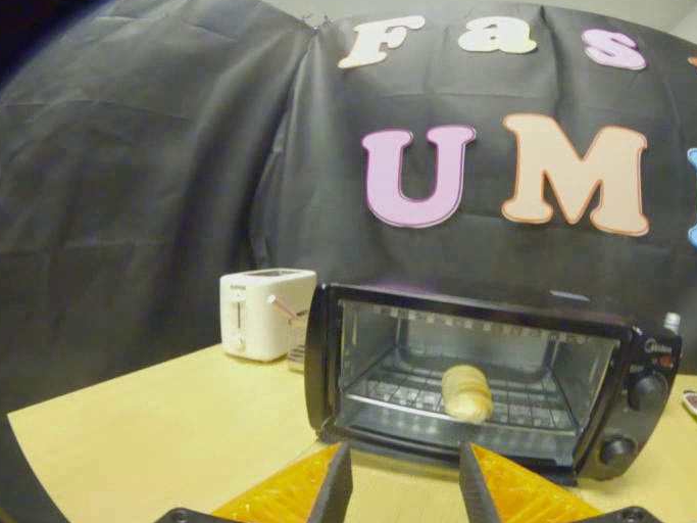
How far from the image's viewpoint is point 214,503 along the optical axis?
0.218 m

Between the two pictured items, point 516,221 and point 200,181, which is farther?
point 200,181

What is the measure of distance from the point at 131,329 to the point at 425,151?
2.998 feet

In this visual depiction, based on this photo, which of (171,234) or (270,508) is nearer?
(270,508)

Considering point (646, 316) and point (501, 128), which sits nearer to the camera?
point (646, 316)

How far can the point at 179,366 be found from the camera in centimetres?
52.8

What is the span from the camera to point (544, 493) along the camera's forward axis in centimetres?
6.8

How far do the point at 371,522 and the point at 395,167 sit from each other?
84.1cm

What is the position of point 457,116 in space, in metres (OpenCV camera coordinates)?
(0.252, -0.440, 0.758)

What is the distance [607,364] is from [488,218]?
56.3cm

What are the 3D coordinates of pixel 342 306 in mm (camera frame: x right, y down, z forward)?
(-6, 48, 310)

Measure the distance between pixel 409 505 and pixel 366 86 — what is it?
1104 mm

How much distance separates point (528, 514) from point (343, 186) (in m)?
0.911

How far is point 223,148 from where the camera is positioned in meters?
0.910

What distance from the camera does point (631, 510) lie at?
0.126 ft

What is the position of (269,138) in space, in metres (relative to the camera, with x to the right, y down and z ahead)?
(-0.274, -0.468, 1.019)

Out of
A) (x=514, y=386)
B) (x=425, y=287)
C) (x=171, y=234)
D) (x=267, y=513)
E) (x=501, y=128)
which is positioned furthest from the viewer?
(x=171, y=234)

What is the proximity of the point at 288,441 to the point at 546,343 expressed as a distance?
383 mm

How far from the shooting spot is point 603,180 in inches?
22.98

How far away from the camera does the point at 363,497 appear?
237 mm

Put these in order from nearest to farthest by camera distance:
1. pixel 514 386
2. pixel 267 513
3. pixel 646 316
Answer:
1. pixel 267 513
2. pixel 514 386
3. pixel 646 316

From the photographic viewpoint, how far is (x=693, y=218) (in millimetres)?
466

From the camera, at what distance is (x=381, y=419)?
327mm
